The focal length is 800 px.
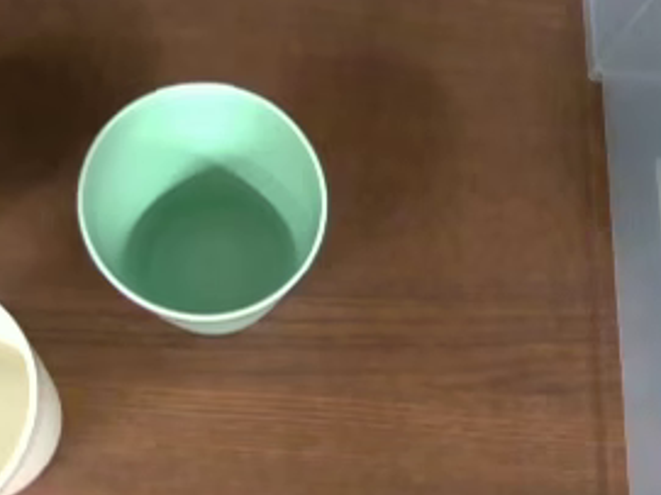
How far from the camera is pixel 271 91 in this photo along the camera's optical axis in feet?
1.153

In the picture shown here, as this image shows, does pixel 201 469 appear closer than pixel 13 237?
Yes

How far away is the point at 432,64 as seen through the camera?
14.24 inches

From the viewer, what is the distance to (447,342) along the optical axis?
32.4 cm

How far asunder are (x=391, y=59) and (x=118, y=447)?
0.204 m

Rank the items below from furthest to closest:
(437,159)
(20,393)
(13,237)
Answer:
(437,159) > (13,237) > (20,393)

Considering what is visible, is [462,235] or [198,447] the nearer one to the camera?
[198,447]

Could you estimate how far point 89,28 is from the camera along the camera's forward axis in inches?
13.89

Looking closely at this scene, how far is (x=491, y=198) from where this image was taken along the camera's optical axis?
0.345m

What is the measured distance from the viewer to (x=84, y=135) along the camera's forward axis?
0.338 m

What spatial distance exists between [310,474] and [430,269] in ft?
0.317

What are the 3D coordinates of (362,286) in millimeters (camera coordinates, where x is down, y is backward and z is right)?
(16, -328, 13)

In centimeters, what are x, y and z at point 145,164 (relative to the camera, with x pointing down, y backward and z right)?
(-2.9, -28.0, -6.6)

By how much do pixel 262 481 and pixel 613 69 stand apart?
235 millimetres

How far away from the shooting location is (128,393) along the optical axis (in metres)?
0.308

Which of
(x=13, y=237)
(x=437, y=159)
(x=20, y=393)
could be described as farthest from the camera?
(x=437, y=159)

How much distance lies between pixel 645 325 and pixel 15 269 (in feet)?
0.853

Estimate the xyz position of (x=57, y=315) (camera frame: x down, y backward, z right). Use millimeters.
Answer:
(27, -314, -109)

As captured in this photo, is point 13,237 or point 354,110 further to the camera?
point 354,110

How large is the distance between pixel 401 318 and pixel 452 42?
13.3 centimetres

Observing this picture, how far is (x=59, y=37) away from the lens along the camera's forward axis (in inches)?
13.80

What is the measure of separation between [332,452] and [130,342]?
0.091m

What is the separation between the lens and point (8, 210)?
325mm
